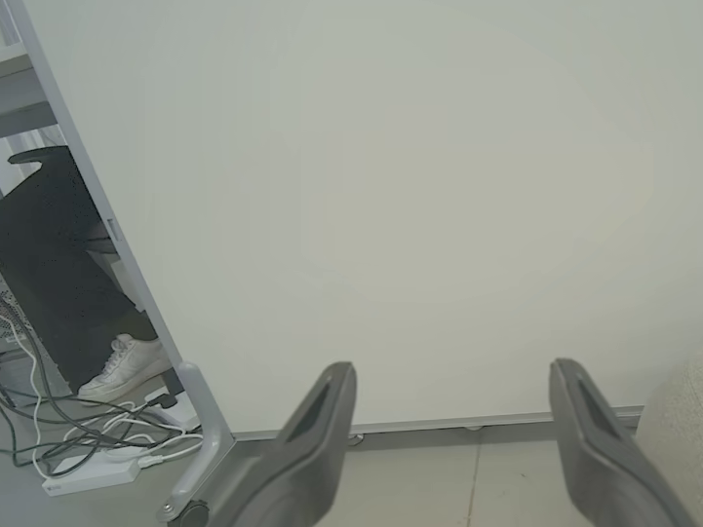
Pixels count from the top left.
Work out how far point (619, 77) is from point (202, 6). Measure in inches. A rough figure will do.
21

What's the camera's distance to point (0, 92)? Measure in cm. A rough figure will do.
93

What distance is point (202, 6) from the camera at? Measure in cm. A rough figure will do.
70

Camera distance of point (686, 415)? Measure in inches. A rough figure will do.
14

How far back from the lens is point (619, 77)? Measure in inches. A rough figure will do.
23

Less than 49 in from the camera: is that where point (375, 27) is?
yep

